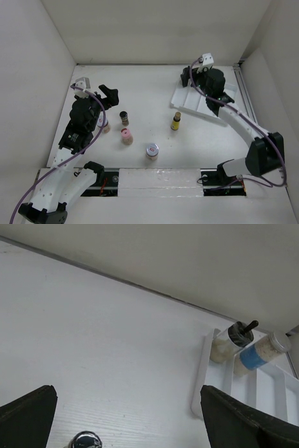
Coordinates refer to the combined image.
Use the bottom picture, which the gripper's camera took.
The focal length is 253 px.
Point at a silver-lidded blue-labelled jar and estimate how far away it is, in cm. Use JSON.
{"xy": [258, 351], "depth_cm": 61.3}
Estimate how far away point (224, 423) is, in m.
0.111
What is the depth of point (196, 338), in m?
0.689
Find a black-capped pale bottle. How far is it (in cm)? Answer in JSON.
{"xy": [233, 338], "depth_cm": 60.2}
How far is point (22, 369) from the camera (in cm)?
43.6
